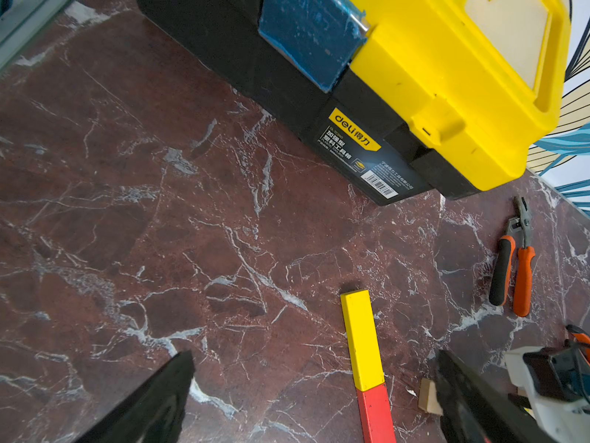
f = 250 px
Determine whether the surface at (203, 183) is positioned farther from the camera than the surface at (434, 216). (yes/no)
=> No
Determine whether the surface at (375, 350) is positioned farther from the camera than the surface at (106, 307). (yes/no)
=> Yes
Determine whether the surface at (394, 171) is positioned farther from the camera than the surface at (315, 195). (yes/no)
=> No
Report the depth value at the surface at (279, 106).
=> 26.3 cm
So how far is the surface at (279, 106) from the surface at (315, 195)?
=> 9.7 cm
